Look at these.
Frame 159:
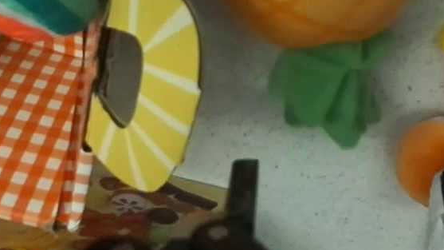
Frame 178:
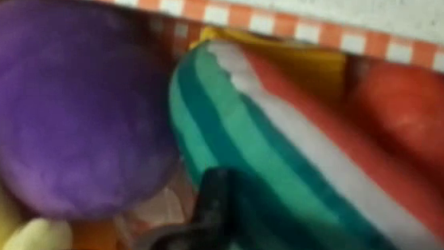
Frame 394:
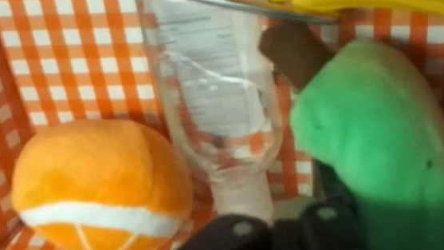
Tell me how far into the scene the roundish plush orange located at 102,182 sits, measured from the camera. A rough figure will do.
approximately 18 cm
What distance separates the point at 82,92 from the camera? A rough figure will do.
approximately 21 cm
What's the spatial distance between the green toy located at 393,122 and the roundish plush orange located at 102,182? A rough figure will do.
approximately 9 cm
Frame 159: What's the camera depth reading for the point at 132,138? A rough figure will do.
approximately 20 cm
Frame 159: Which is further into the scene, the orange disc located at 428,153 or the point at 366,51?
the orange disc located at 428,153
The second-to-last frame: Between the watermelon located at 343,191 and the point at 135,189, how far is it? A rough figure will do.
approximately 7 cm
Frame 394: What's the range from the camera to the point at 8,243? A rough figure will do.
approximately 23 cm
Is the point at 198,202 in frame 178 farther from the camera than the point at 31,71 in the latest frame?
no
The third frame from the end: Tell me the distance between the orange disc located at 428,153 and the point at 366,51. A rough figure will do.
approximately 8 cm
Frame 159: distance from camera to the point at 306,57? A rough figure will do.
approximately 25 cm
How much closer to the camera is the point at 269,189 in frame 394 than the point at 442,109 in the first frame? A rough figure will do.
10 cm
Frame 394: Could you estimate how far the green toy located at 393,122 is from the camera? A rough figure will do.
approximately 14 cm
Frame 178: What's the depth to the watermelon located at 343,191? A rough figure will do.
approximately 15 cm
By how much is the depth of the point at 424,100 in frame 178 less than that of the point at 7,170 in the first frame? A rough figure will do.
8 cm
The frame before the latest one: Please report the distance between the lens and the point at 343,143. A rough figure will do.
approximately 15 cm
